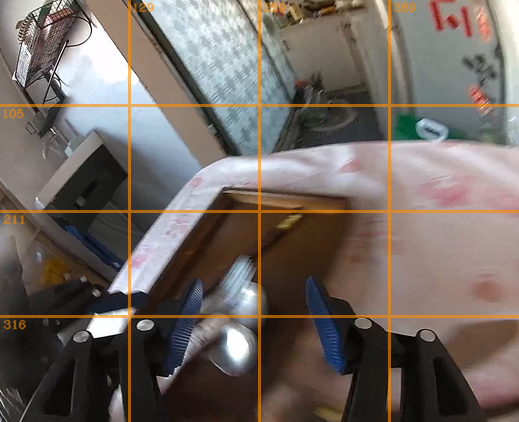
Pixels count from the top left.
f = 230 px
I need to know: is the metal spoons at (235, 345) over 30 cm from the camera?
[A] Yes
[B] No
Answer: B
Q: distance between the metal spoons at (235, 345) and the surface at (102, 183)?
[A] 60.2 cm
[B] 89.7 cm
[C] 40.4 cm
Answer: B
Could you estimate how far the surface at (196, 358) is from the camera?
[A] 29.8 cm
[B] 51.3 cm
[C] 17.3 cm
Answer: C
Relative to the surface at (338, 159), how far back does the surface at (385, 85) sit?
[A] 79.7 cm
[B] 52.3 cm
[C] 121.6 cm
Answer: B
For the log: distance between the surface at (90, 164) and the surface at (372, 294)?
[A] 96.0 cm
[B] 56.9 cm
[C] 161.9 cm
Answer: A
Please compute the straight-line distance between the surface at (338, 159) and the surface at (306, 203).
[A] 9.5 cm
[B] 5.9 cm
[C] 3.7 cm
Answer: A
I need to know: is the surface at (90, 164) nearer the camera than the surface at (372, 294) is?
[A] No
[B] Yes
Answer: A
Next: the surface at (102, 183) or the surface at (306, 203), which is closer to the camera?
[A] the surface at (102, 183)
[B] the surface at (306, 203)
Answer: B
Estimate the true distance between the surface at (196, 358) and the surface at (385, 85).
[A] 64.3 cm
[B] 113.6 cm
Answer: B
